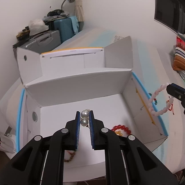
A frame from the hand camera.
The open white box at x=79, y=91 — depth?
Maybe 27.1 cm.
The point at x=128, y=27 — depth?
Maybe 83.6 cm.
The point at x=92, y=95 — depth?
Maybe 30.7 cm.
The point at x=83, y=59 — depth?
Maybe 42.9 cm.
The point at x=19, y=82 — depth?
Maybe 37.1 cm.
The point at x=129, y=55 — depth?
Maybe 26.0 cm.
